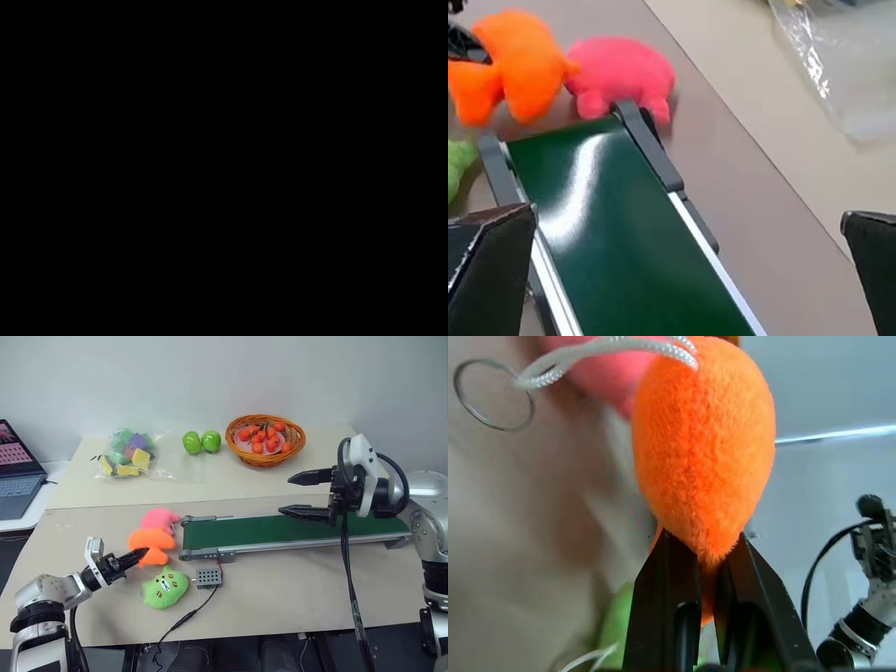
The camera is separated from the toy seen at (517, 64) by 37.0 centimetres.
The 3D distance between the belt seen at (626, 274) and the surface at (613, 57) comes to 20.8 centimetres.
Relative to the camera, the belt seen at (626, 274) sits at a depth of 28.3 centimetres.
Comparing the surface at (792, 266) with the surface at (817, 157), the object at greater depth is the surface at (817, 157).
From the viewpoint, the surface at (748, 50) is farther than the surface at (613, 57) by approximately 11.4 centimetres.
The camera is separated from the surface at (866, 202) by 41.1 centimetres.
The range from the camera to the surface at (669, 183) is 33.1 centimetres.
